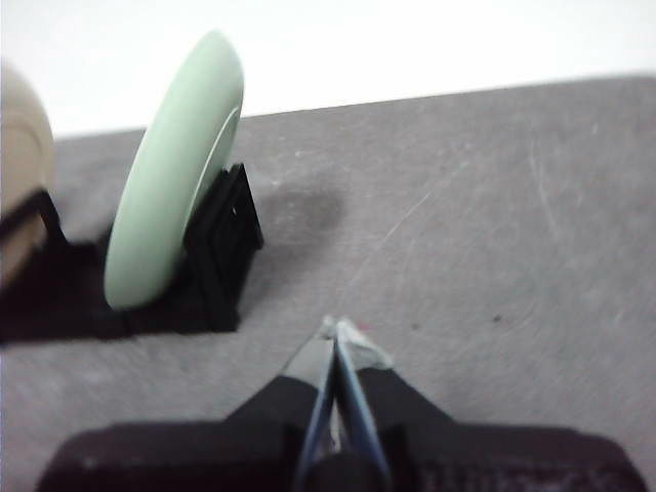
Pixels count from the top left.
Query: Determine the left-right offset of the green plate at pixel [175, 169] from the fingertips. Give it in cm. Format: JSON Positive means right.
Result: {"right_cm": -8.5}
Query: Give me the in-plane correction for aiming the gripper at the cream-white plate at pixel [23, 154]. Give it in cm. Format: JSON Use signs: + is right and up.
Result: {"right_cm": -24.2, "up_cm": 0.8}
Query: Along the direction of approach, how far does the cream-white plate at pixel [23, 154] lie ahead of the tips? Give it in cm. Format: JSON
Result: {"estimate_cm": 24.5}
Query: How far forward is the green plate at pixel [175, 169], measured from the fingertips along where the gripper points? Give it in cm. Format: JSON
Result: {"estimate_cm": 13.0}
